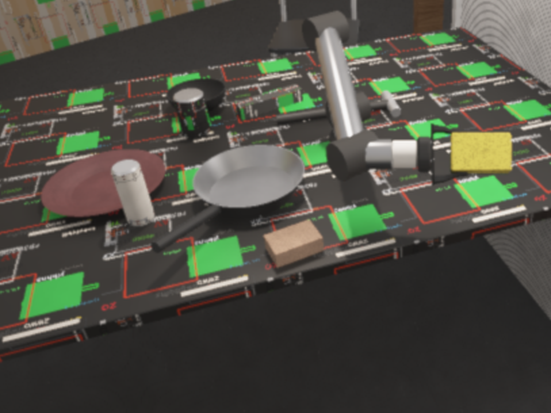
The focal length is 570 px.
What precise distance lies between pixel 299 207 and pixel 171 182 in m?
0.324

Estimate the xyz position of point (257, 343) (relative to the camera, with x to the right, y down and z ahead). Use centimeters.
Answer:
(-5.2, 44.4, 192.7)

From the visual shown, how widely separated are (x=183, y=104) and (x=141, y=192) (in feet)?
1.116

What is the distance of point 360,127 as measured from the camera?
3.505ft

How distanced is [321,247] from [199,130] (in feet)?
1.835

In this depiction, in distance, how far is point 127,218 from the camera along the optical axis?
4.015 feet

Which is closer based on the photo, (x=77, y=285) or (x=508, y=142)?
(x=508, y=142)

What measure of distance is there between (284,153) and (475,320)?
0.977 meters

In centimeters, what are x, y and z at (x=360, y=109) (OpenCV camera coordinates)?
(19.7, -22.6, 130.2)

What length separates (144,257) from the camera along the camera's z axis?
1148 millimetres

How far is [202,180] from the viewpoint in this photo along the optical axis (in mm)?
1288

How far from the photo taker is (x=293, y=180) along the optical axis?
4.221 ft

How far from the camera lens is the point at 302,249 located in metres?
1.070

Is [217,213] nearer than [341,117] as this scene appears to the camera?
No

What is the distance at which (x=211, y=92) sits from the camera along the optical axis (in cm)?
166.9

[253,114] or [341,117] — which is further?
[253,114]

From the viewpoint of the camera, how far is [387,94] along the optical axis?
1.528m
